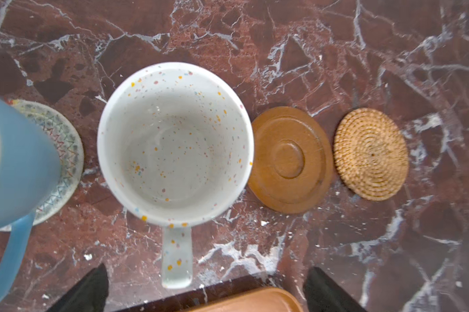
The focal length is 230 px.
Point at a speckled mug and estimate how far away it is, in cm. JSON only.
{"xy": [176, 144], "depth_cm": 22.4}
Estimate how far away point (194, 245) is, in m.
0.221
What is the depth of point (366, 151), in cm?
27.3
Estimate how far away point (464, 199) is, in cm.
30.3
